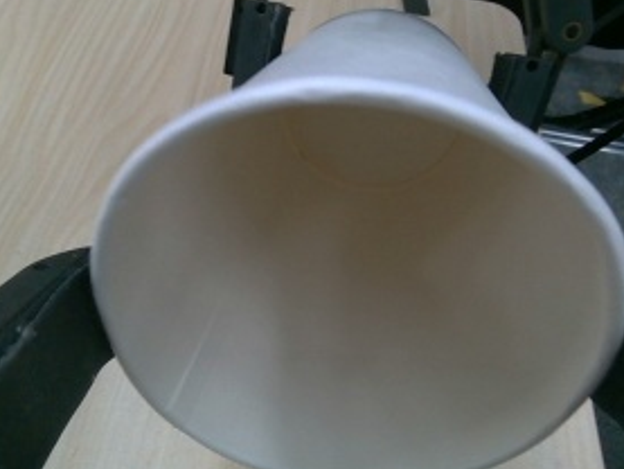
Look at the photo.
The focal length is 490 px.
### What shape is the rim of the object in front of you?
The rim is round.

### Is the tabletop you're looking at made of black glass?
No, the tabletop has a light wood-grain look.

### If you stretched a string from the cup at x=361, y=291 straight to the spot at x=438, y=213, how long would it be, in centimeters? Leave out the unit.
2.8

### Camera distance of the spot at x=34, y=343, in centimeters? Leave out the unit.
6.6

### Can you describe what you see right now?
I see the open end of a plain white cup up close, with black gripper parts around it and a light wood-grain surface behind.

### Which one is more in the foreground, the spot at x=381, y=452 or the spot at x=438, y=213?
spot at x=381, y=452

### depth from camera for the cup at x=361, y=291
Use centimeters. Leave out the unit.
12.0

